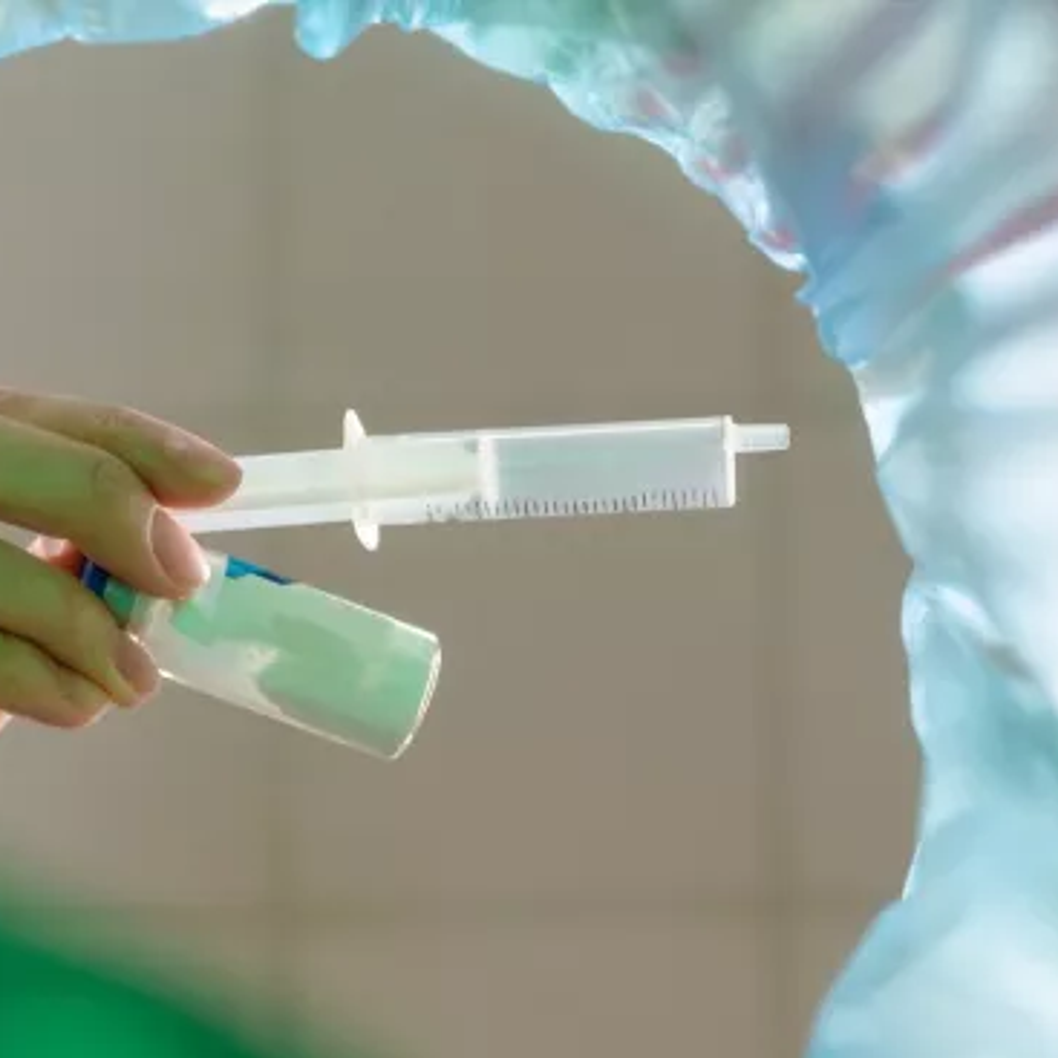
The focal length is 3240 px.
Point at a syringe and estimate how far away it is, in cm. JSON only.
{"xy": [491, 477], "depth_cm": 55.2}
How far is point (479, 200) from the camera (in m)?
0.817
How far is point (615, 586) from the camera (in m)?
0.819
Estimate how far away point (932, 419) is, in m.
0.489
